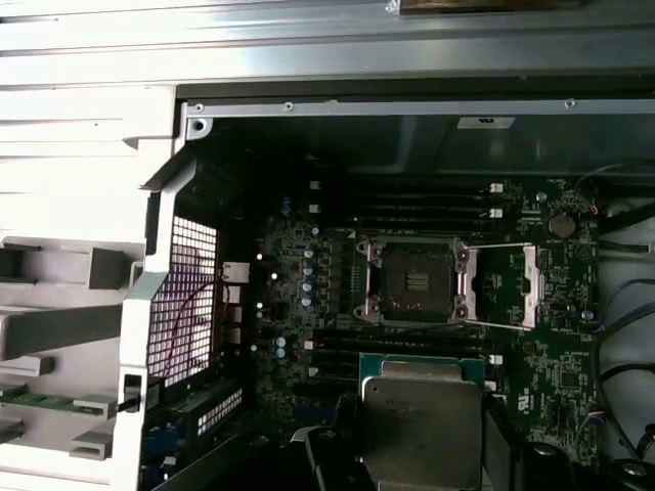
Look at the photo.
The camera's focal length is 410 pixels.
Question: distance from camera to the cpu seen at (422, 425), in meters?
Answer: ~0.148 metres

Question: Give me the depth of the surface at (520, 347). (Unit: meters)
Answer: ~0.319 metres

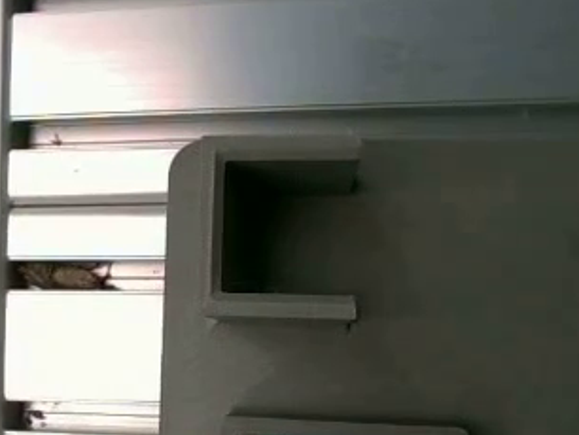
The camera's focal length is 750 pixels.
Question: distance from camera to the surface at (572, 34), in meters?
Answer: ~0.201 metres

Question: Give me the depth of the surface at (473, 106). (Unit: meters)
Answer: ~0.201 metres

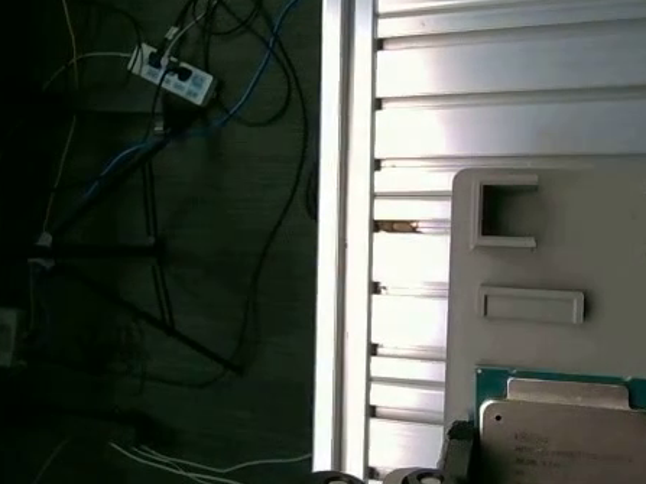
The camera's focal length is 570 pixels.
Question: distance from camera to the worktop seen at (560, 45), in meters?
Answer: ~0.337 metres

Question: Give me the depth of the grey tray seen at (588, 249). (Unit: meters)
Answer: ~0.325 metres

